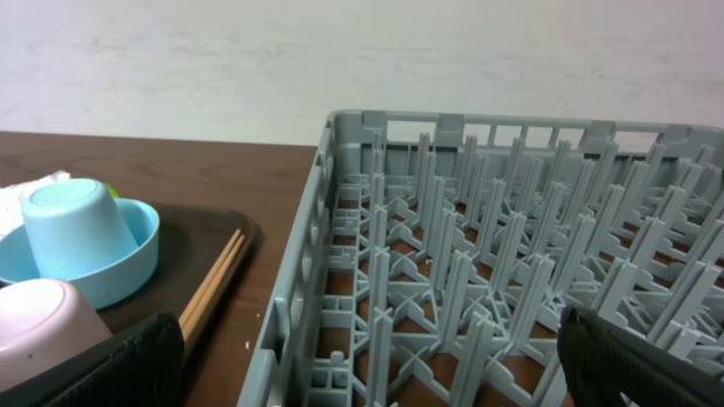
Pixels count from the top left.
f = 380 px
the surface at <382, 304> depth (from camera):
26cm
the surface at <477, 328> depth:
20cm
range to the surface at <489, 298>:
32cm
measured distance the surface at <86, 185> to the surface at <382, 304>:
25cm
the surface at <661, 398> camera depth:
6cm
camera range to the surface at <86, 185>:
30cm
camera-to-surface at <165, 195> distance:
46cm
